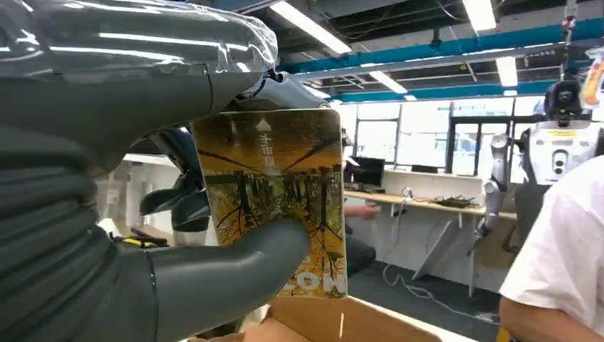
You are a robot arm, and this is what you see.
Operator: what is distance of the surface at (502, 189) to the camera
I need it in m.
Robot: About 1.679 meters
